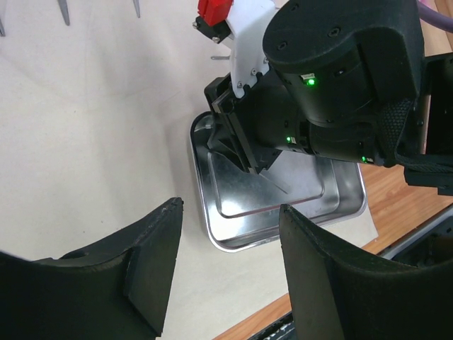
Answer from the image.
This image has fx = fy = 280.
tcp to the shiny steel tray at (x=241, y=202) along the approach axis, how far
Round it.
12 cm.
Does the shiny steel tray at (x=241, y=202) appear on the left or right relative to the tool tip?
Right.
